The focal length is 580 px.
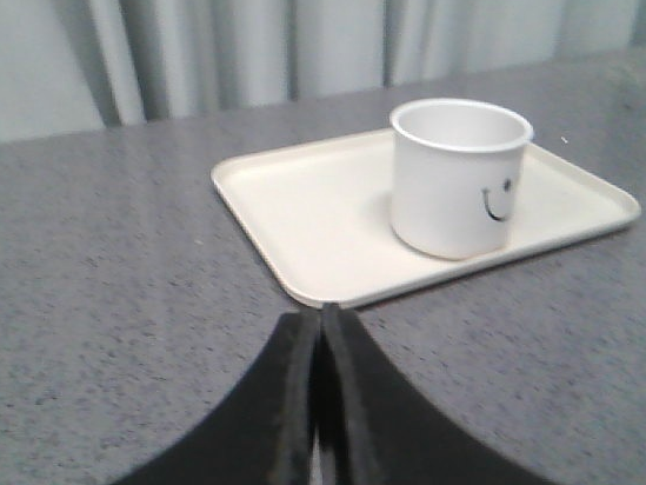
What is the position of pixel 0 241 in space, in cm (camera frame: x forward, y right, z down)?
(42.8, -23.8, -0.1)

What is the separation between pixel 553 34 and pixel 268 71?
44.1cm

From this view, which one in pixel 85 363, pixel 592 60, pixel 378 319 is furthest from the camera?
pixel 592 60

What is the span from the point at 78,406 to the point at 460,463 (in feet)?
0.915

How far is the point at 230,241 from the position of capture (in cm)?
43.0

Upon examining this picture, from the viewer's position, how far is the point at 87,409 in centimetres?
29.9

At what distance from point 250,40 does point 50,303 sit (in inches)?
15.66

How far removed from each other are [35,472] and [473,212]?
28.5 centimetres

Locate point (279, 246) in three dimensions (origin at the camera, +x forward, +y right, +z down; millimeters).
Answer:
(423, -32, 3)

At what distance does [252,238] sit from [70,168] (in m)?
0.228

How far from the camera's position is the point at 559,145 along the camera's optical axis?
588 mm

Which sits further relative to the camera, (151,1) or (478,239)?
(151,1)

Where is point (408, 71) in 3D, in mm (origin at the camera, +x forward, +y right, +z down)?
(756, 114, -227)

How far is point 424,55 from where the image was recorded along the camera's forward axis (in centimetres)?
75.8

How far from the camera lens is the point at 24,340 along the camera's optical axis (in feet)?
1.114

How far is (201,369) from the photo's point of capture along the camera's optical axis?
323 mm

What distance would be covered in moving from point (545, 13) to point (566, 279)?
1.843ft

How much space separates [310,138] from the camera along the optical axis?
0.599m

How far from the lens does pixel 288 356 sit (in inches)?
3.89

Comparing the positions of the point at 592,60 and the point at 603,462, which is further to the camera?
the point at 592,60

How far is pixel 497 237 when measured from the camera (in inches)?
15.91

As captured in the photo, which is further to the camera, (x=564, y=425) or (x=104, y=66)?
(x=104, y=66)

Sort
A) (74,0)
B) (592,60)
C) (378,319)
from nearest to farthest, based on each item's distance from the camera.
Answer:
1. (378,319)
2. (74,0)
3. (592,60)
